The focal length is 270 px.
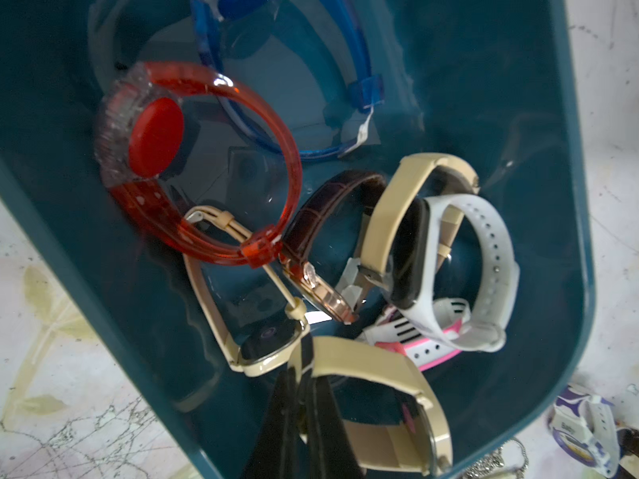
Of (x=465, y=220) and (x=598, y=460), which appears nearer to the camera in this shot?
(x=465, y=220)

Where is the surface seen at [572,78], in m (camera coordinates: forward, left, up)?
(0.094, -0.083, 0.050)

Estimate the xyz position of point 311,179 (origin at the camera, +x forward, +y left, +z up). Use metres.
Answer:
(0.140, 0.005, 0.029)

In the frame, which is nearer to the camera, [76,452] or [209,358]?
[209,358]

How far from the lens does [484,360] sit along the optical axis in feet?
0.49

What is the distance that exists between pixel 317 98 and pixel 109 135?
9.1cm

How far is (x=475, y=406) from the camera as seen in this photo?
5.39 inches

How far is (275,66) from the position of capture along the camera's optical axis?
0.407 ft

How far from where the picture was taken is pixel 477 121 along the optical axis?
0.13 metres

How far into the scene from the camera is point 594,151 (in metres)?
0.19

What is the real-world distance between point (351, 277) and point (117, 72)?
0.14m

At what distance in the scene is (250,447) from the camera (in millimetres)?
117

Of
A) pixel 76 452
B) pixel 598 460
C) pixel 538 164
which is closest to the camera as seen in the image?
pixel 538 164

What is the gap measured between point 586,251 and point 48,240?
0.584ft

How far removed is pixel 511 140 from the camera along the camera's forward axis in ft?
0.38

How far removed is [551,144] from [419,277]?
6.6cm

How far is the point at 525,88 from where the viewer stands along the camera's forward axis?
4.05 inches
